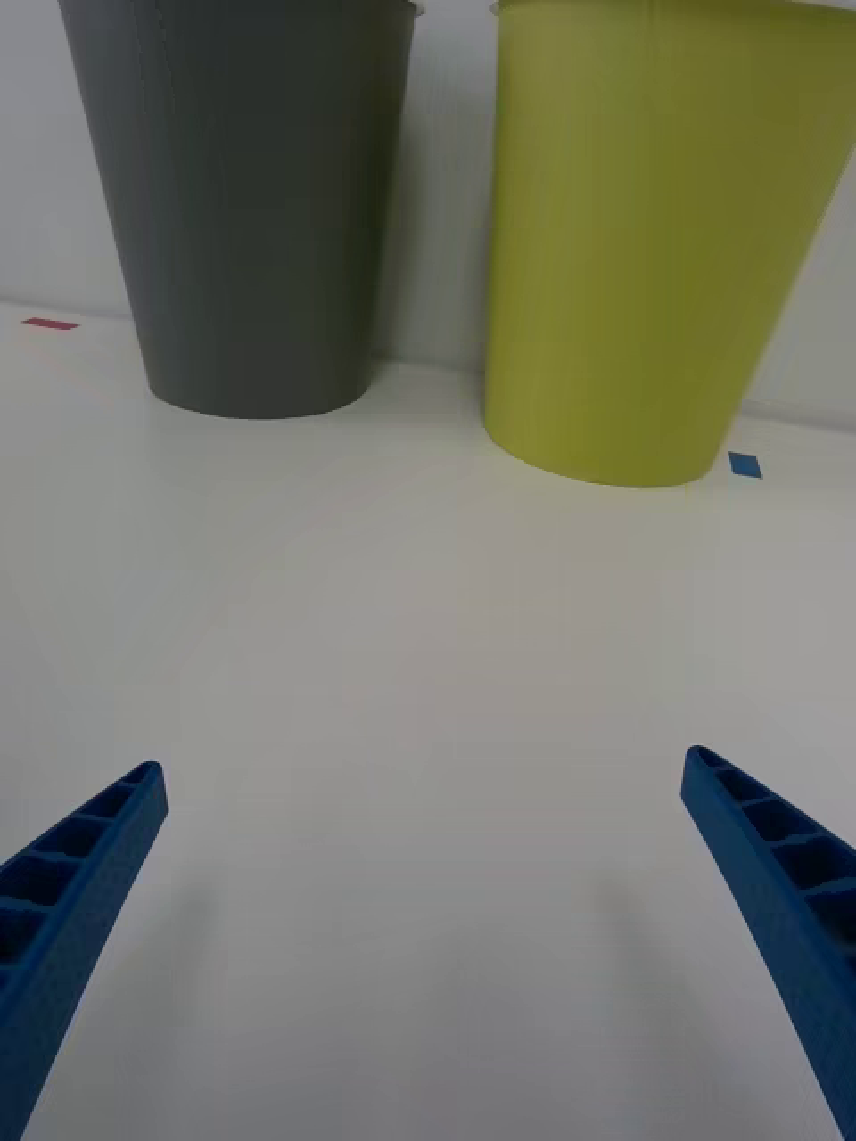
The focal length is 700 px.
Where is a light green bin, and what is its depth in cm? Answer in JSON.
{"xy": [660, 232], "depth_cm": 33.3}
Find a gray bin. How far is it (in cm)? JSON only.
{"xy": [250, 197], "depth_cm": 37.5}
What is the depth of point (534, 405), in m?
0.411
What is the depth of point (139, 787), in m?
0.142
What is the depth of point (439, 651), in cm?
27.6
